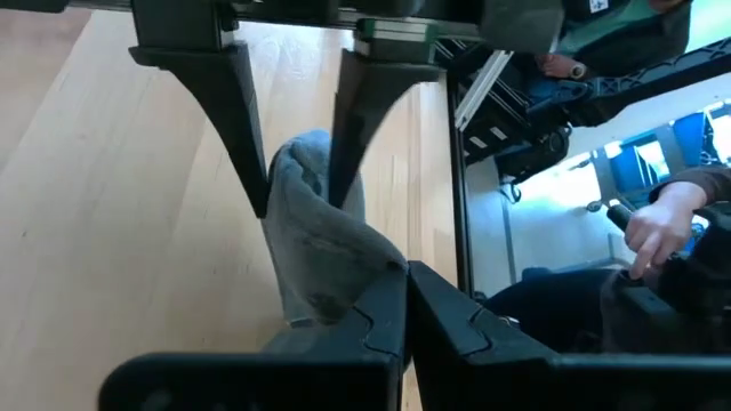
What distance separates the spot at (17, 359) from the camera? 19.0 cm
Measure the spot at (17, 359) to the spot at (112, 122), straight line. 15.2 cm
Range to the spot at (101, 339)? 21.4 cm
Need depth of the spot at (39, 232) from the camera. 21.1 cm
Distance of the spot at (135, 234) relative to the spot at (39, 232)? 4.8 cm
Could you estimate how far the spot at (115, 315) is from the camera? 22.3 cm
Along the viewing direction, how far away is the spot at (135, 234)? 24.3 cm
